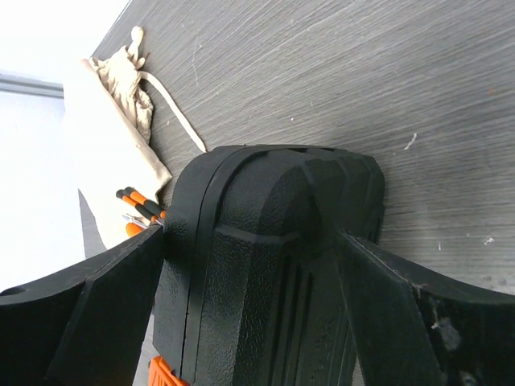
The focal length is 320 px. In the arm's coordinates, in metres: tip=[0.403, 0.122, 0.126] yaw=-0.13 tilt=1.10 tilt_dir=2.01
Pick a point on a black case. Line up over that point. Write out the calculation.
Black case: at (249, 311)
Spot straight below the gripper: (248, 234)
Offset right in the picture ≈ 0.025 m
Offset up in the picture ≈ -0.023 m
Picture right, in the arm's axes = (cos(yaw), sin(yaw)) = (cos(-0.13), sin(-0.13)) = (0.992, -0.130)
Picture up, in the arm's axes = (-sin(yaw), cos(yaw)) = (0.130, 0.992)
Move = offset right × picture right + offset up × picture up = 0.025 × (0.992, -0.130) + (-0.023) × (0.130, 0.992) = (0.022, -0.026) m
Goal = tip + move = (0.403, 0.122) + (0.022, -0.026) = (0.425, 0.096) m
Distance to move = √(0.022² + (-0.026)²) = 0.034 m
Lined up before moving (within 0.02 m)? 0.034 ≥ 0.02, so no
